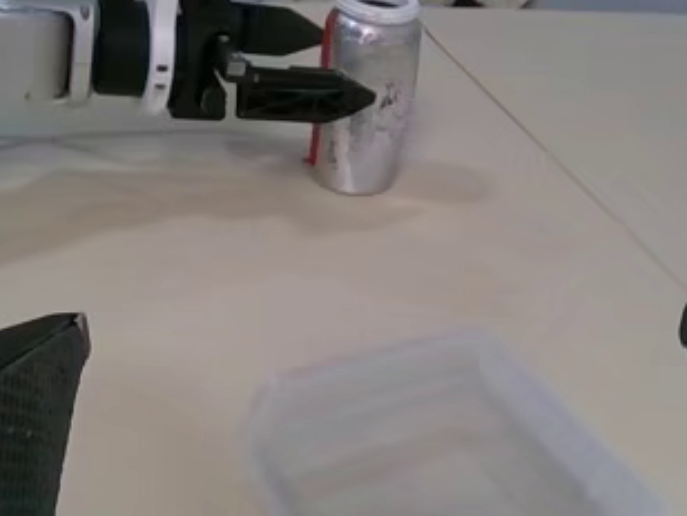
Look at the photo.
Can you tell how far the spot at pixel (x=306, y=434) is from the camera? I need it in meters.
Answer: Approx. 0.349 m.
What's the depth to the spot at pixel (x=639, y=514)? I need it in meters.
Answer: Approx. 0.300 m.
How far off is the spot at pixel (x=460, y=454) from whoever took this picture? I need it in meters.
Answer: Approx. 0.348 m.
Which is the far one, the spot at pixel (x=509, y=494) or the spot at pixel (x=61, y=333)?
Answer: The spot at pixel (x=509, y=494).
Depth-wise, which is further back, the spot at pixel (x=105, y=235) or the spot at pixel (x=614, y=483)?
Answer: The spot at pixel (x=105, y=235).
